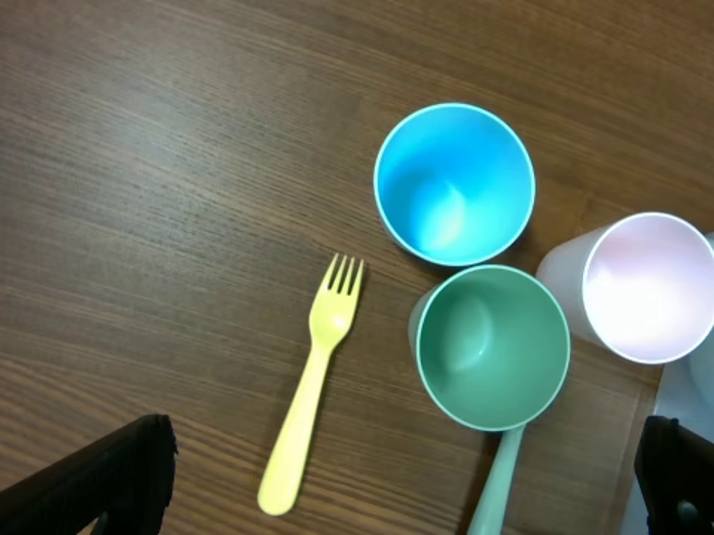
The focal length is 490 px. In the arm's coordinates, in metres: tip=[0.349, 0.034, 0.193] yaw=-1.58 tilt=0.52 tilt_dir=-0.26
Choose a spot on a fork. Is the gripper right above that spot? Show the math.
Fork: at (336, 297)
Where the gripper would land: (359, 336)
Offset right in the image ≈ -0.014 m
Offset up in the image ≈ 0.024 m
Image right, in the arm's axes = (cos(yaw), sin(yaw)) = (cos(-1.58), sin(-1.58)) = (-0.009, -1.000)
Image up, in the arm's axes = (-sin(yaw), cos(yaw)) = (1.000, -0.009)
Move = offset right × image right + offset up × image up = -0.014 × (-0.009, -1.000) + 0.024 × (1.000, -0.009) = (0.024, 0.014) m
Target = tip + move = (0.349, 0.034) + (0.024, 0.014) = (0.373, 0.048) m
Distance to move = √(0.024² + 0.014²) = 0.028 m
Lined up (within 0.02 m)? 0.028 ≥ 0.02, so no
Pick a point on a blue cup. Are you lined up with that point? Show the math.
Blue cup: at (455, 185)
Where the gripper would land: (359, 336)
Offset right in the image ≈ 0.058 m
Offset up in the image ≈ 0.096 m
Image right, in the arm's axes = (cos(yaw), sin(yaw)) = (cos(-1.58), sin(-1.58)) = (-0.009, -1.000)
Image up, in the arm's axes = (-sin(yaw), cos(yaw)) = (1.000, -0.009)
Move = offset right × image right + offset up × image up = 0.058 × (-0.009, -1.000) + 0.096 × (1.000, -0.009) = (0.095, -0.059) m
Target = tip + move = (0.349, 0.034) + (0.095, -0.059) = (0.444, -0.025) m
Distance to move = √(0.095² + (-0.059)²) = 0.112 m
Lined up (within 0.02 m)? 0.112 ≥ 0.02, so no
